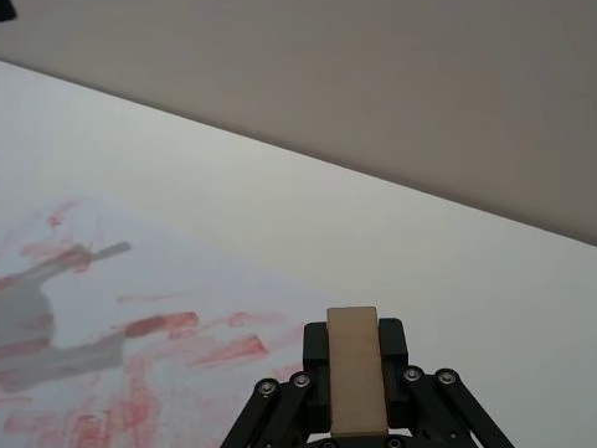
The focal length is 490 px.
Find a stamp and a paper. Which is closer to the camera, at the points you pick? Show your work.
Stamp: pixel (356, 370), depth ≈ 14.7 cm
Paper: pixel (82, 410), depth ≈ 24.4 cm
Comparison: 14.7 < 24.4
Closer to the camera: stamp
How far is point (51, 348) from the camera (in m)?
0.275
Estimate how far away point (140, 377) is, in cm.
26.0
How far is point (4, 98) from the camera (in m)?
0.574
